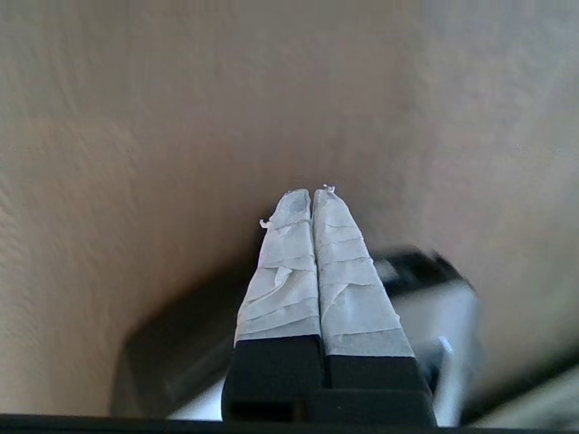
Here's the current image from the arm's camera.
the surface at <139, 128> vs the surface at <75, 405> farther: The surface at <75, 405>
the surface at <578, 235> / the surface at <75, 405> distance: 134.2 centimetres
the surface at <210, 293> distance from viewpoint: 59.2 centimetres
